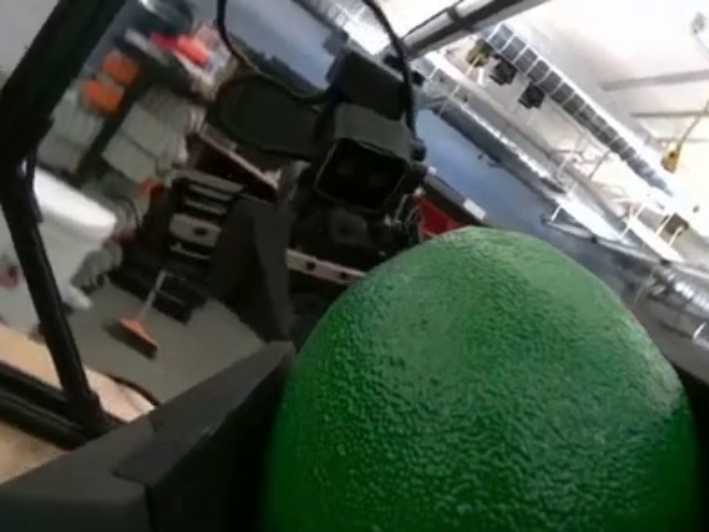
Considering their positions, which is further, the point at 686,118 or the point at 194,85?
the point at 686,118

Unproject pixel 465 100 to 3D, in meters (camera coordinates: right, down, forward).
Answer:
(0.943, -1.391, 4.851)

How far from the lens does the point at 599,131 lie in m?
4.46

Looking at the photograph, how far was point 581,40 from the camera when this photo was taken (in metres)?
3.93

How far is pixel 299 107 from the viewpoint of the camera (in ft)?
1.22

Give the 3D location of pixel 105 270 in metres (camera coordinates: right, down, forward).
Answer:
(-1.255, 0.023, 3.095)

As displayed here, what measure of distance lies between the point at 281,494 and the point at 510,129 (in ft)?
16.97

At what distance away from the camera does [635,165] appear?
450.2cm

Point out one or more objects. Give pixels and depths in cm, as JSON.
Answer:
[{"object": "lime", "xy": [485, 413], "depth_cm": 7.0}]

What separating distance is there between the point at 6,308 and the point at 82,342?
51.4cm

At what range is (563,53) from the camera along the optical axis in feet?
13.62

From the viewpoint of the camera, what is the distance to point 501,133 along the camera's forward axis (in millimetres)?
4946

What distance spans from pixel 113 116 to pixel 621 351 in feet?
8.33

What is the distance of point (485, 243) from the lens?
0.09 m

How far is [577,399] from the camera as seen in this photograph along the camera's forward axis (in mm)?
71

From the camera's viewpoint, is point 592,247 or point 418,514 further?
point 592,247

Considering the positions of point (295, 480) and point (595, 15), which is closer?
point (295, 480)

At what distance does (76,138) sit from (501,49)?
316.2 centimetres
